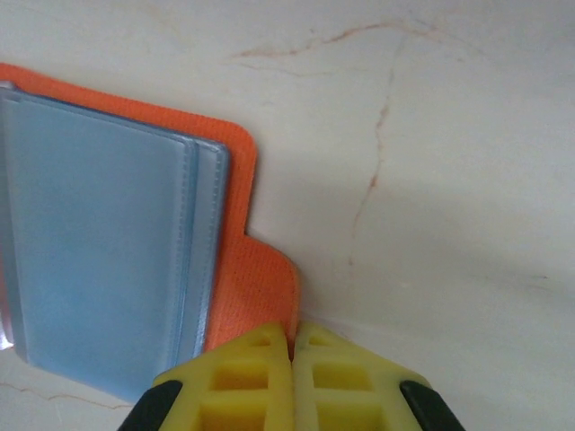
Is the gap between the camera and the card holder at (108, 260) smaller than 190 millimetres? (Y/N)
Y.
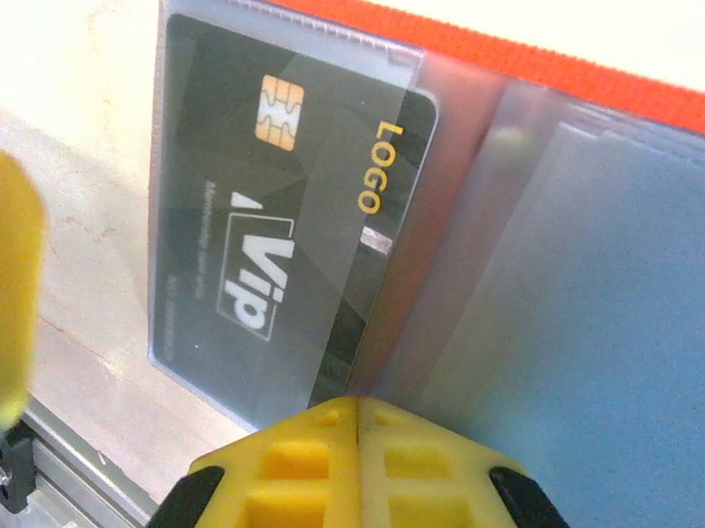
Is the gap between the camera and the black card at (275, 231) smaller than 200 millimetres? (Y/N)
Y.
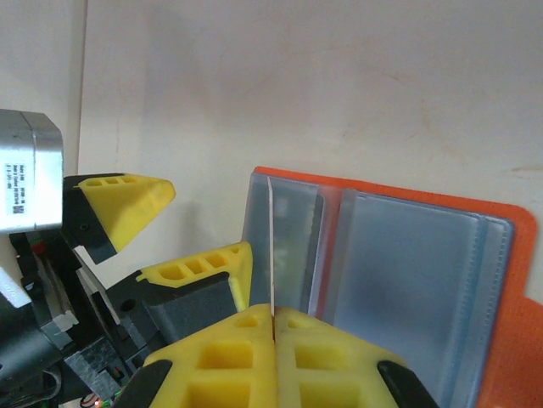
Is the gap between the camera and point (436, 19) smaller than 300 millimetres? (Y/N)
Y.
